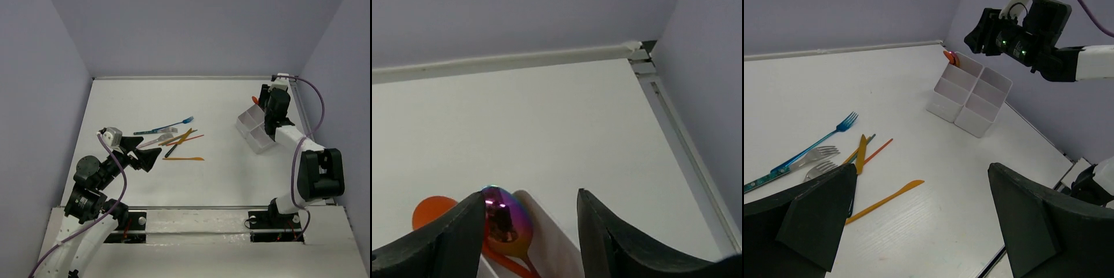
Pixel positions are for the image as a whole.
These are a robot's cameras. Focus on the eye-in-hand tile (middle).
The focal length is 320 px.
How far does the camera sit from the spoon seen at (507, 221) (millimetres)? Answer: I'd estimate 199 millimetres.
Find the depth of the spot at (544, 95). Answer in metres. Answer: Somewhere near 0.431 metres.
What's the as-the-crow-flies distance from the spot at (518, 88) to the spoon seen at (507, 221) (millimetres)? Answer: I'd say 264 millimetres.
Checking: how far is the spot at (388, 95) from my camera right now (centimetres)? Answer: Somewhere near 39.7 centimetres.
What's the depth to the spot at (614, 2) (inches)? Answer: Depth: 17.6 inches.
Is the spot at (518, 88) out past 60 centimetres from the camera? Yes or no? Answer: no
